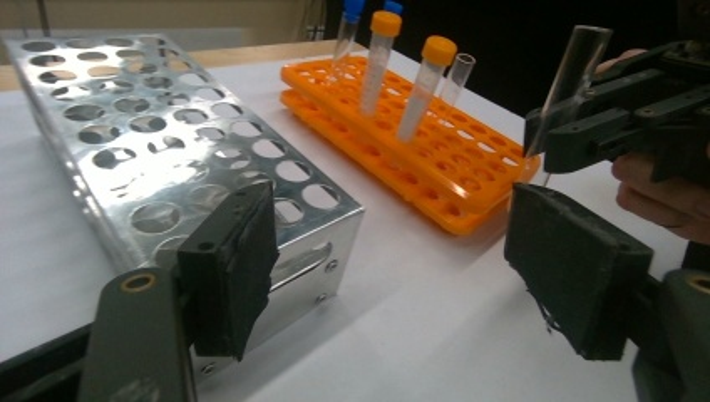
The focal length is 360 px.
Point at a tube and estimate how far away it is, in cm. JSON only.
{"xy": [439, 47], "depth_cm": 23.7}
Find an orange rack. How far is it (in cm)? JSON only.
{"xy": [452, 171], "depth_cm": 28.5}
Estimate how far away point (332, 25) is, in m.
1.441
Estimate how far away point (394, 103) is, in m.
0.356
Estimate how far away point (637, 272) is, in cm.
6.9
